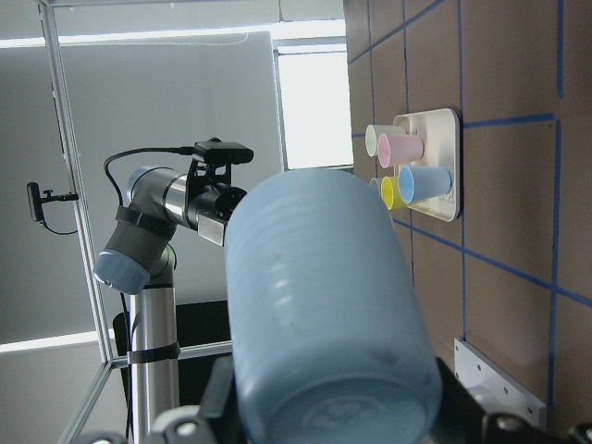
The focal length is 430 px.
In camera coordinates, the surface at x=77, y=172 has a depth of 138.4cm.
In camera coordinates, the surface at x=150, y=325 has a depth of 69.0cm.
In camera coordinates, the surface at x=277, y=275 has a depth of 12.2cm.
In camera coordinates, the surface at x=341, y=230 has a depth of 13.1cm.
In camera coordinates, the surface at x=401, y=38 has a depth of 101.2cm.
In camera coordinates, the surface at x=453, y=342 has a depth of 92.5cm.
